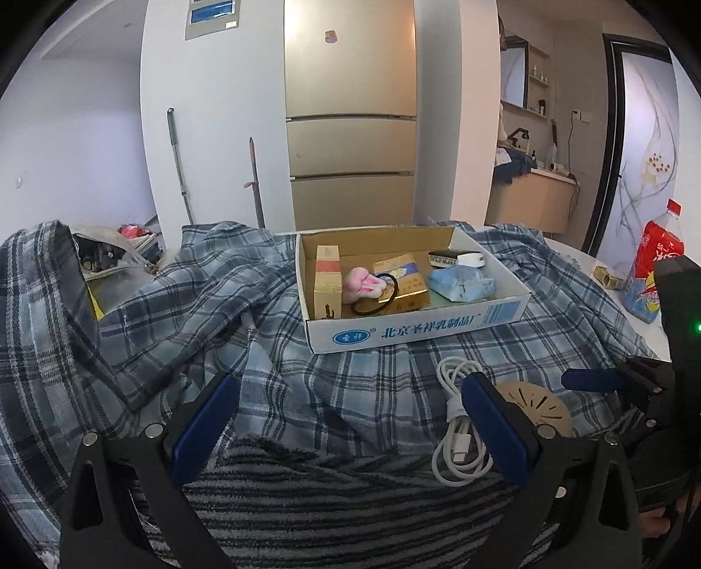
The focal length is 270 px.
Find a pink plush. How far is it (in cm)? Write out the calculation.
Pixel: (362, 285)
Edges: (358, 267), (366, 298)
Size in the image = sqrt((366 - 358)**2 + (298 - 267)**2) = 32 px
Physical size ~ 3.4 cm
Depth = focal length * physical size / size in the image = 270 * 3.4 / 32 = 28.7 cm
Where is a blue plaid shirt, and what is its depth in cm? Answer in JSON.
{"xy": [184, 315], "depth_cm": 25.0}
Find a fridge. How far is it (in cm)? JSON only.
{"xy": [351, 118], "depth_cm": 86.3}
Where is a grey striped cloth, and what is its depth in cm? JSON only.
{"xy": [316, 495], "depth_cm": 10.8}
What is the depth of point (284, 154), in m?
1.331
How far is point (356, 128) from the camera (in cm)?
89.0
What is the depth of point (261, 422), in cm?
17.5
